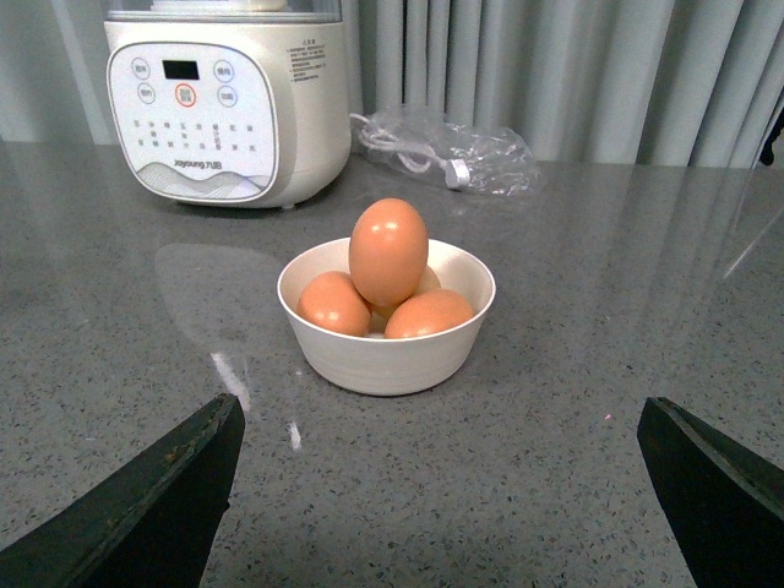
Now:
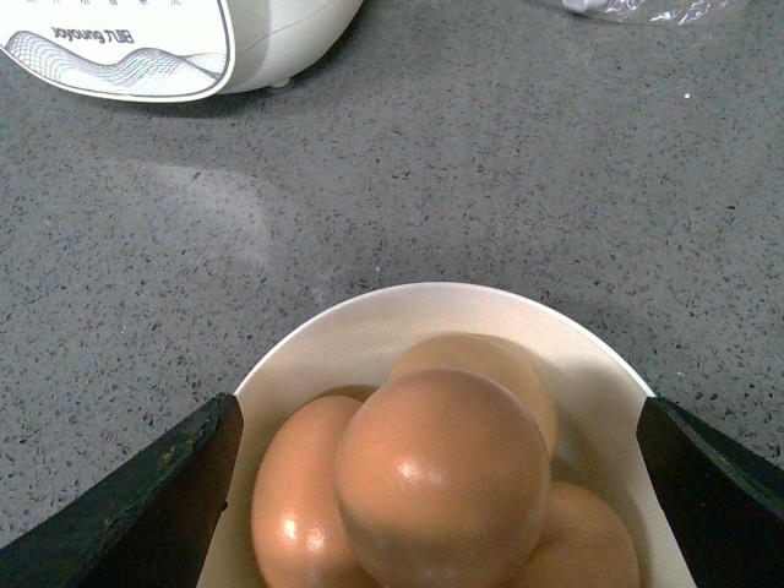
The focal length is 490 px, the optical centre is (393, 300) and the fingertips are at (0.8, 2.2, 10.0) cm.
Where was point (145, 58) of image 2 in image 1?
[224, 177]
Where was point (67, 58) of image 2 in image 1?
[176, 177]
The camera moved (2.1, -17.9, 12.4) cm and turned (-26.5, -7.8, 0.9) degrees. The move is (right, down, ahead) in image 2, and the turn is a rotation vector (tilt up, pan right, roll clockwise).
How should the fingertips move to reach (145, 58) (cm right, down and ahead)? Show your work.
Match in image 1: (224, 177)
Lens distortion: small
Corrected for the turn = (224, 177) rotated by (26.5, 7.8, -0.9) degrees = (258, -103)
Parallax in y = -103 − 58 = -161 px
Pixels from centre = -103 − 300 = -403 px
Depth = (focal length × move down − pixels from centre × move ahead) ÷ parallax = (490 × (-17.9) − (-403) × 12.4) ÷ (-161) = (-8771 − (-4997.2)) ÷ (-161) = -3773.8 ÷ (-161) = 23.4 cm
Right of the camera ≈ -12.0 cm
Down from the camera ≈ -11.7 cm
From the fingertips = (right, down, depth) − fingertips = (-12.0, -11.7, 23.4) − (0.8, 2.2, 10.0) = (-12.8, -13.9, 13.4) cm
Is that point where the fingertips would close? no
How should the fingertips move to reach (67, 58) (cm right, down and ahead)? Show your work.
Match in image 1: (176, 177)
Lens distortion: small
Corrected for the turn = (176, 177) rotated by (26.5, 7.8, -0.9) degrees = (203, -98)
Parallax in y = -98 − 58 = -156 px
Pixels from centre = -98 − 300 = -398 px
Depth = (focal length × move down − pixels from centre × move ahead) ÷ parallax = (490 × (-17.9) − (-398) × 12.4) ÷ (-156) = (-8771 − (-4935.2)) ÷ (-156) = -3835.8 ÷ (-156) = 24.6 cm
Right of the camera ≈ -16.6 cm
Down from the camera ≈ -12.3 cm
From the fingertips = (right, down, depth) − fingertips = (-16.6, -12.3, 24.6) − (0.8, 2.2, 10.0) = (-17.4, -14.5, 14.6) cm
Is that point where the fingertips would close? no
